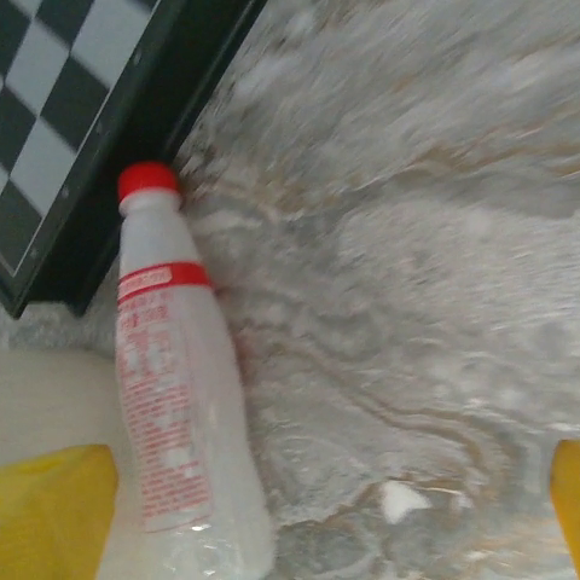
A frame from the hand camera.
the red cap distance along gripper axis (centimetres) ... 17.6
the red cap lateral side vs the fingertips ... left
the bottle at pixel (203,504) relative to gripper (centimetres; count right and down and forward as positive) ... [-5.2, 9.3, 7.0]
